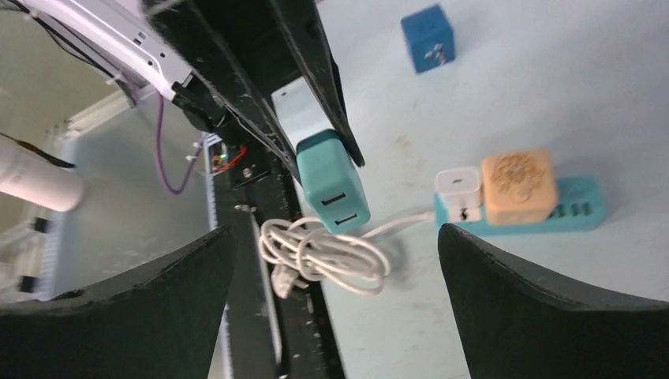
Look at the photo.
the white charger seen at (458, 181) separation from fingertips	22.6 centimetres
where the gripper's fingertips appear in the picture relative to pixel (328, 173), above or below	below
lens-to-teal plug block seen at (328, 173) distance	16.9 centimetres
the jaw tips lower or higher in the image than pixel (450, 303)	higher
